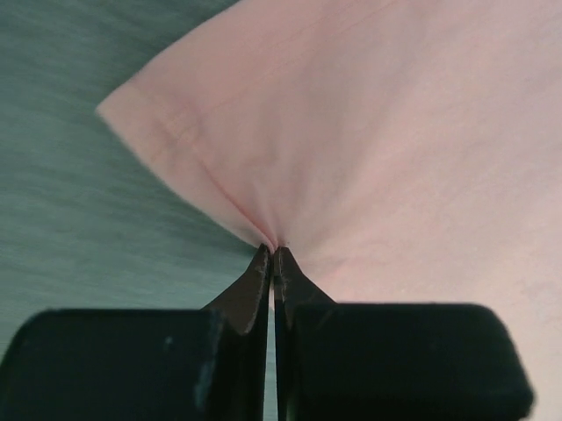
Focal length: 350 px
**Question:** I'd like the distance from the camera to point [54, 281]. I need it in centimeters. No need to be exact.
**Answer:** ~14 centimeters.

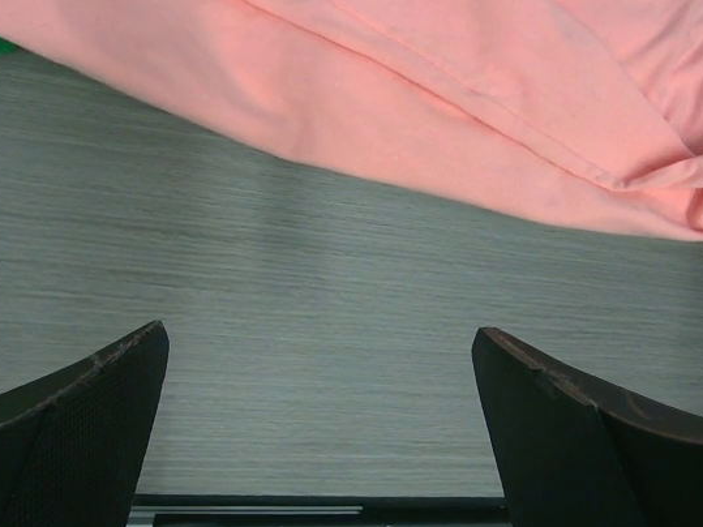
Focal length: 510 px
**Question:** I'd like the distance from the camera to point [624, 266]. I need it in centimeters. No need to be exact.
**Answer:** ~36 centimeters.

